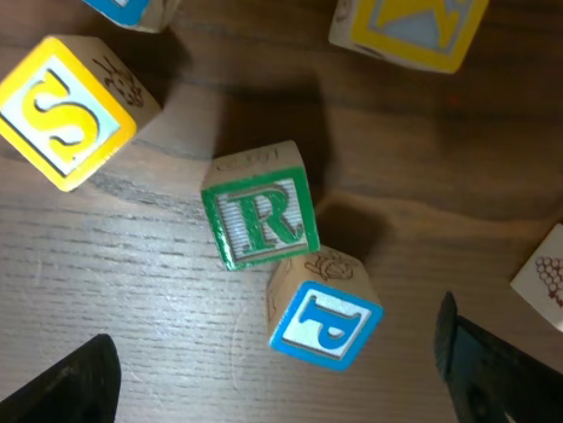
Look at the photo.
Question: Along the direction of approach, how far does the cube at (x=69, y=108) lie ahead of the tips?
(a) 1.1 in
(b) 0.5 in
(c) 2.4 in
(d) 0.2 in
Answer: a

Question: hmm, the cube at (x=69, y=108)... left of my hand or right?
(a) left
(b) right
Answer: a

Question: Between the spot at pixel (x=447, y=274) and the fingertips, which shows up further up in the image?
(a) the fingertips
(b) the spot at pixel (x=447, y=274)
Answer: b

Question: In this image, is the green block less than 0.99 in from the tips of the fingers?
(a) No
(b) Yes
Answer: a

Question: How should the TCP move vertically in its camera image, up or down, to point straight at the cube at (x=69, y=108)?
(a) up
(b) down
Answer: a

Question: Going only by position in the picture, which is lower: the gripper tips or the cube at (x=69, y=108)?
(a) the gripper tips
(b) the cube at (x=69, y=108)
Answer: a

